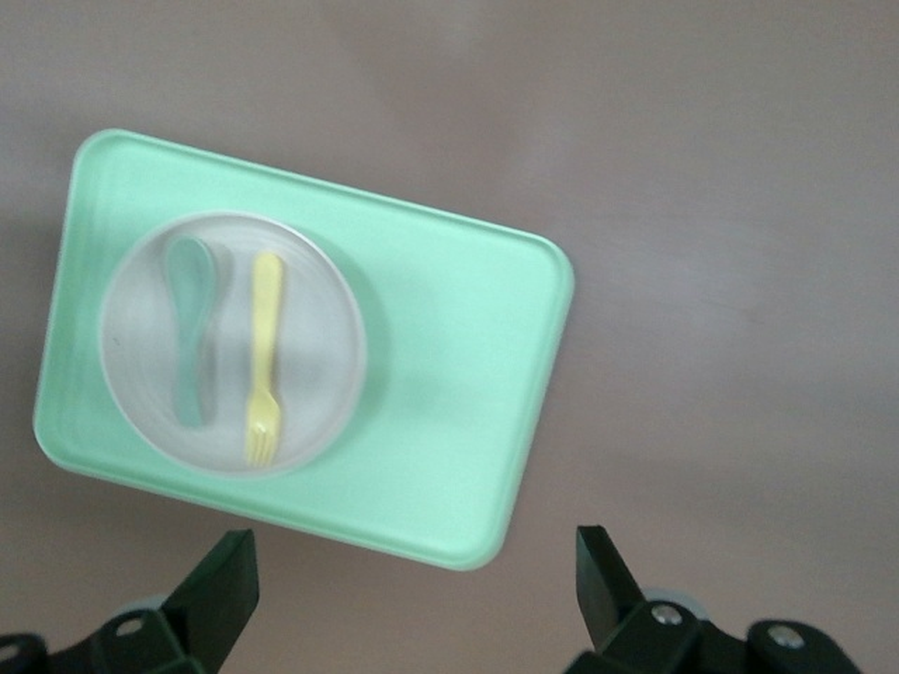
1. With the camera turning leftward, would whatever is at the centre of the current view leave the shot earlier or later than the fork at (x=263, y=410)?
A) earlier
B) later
A
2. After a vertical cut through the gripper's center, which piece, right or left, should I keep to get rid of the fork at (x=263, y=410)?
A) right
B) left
A
